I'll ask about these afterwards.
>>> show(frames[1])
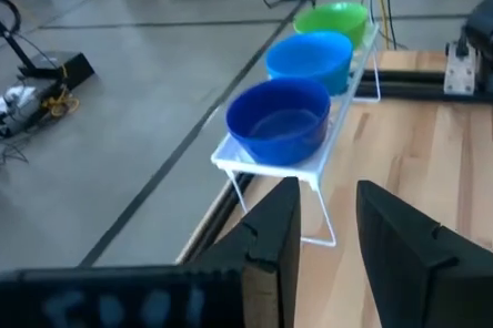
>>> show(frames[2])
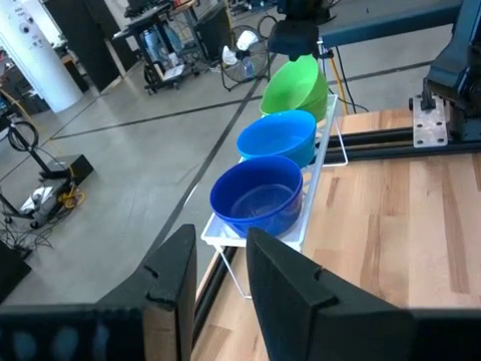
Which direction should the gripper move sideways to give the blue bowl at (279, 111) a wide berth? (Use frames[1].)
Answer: Right
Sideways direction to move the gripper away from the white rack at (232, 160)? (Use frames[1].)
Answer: Right
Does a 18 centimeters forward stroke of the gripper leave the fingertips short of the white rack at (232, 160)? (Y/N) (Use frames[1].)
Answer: Y
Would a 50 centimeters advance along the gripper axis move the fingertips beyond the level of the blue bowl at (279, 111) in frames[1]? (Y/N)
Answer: Y
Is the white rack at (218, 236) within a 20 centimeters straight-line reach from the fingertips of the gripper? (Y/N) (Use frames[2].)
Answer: N
